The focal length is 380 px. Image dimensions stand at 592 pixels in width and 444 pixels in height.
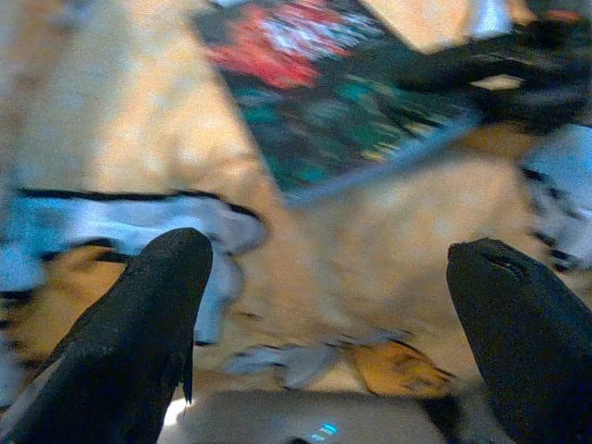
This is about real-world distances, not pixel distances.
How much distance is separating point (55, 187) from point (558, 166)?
1.182 ft

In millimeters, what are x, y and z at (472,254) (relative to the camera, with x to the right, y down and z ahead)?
(42, 7, 92)

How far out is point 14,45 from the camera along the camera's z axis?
228 millimetres

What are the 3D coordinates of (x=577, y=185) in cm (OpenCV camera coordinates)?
(20.7, -2.9, 28.1)

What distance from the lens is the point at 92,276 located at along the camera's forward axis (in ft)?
0.85

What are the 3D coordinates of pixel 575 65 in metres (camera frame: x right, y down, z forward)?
(0.152, -0.088, 0.208)

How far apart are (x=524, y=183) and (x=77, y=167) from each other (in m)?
0.32

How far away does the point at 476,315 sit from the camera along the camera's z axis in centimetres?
8.7

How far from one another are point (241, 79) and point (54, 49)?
0.15 meters

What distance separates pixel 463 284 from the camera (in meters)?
0.10

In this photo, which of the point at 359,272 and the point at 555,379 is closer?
the point at 555,379

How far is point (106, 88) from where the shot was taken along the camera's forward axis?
27.2 centimetres

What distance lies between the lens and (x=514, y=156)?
27.6 cm

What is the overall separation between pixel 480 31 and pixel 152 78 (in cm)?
27.0

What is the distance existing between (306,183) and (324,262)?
8.8 centimetres

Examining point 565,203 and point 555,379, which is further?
point 565,203

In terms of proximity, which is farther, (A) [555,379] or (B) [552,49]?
(B) [552,49]

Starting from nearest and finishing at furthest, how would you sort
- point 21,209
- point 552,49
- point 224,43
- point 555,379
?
point 555,379 < point 552,49 < point 21,209 < point 224,43

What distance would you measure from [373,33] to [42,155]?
26.4cm

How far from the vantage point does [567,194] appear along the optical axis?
28.2 cm

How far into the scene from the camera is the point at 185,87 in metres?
0.27

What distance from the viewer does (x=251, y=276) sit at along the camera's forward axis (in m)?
0.31

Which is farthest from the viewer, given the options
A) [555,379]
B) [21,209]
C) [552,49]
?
[21,209]
